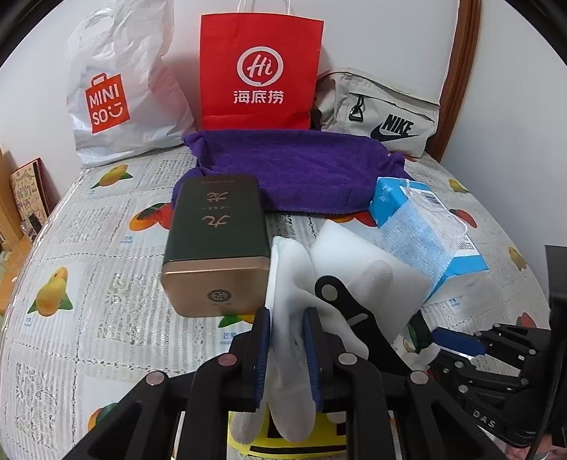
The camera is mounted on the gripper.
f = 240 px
the red paper bag at (258, 72) depth (from camera) = 0.38 metres
extra camera distance the beige Nike pouch at (381, 111) compared to the Miniso plastic bag at (124, 83) = 0.19 metres
the white glove at (289, 372) distance from lens = 0.10 metres
camera range to the purple towel at (301, 168) = 0.37 metres
depth order the strap at (350, 307) vs the dark tin box at (216, 236) - farther = the dark tin box
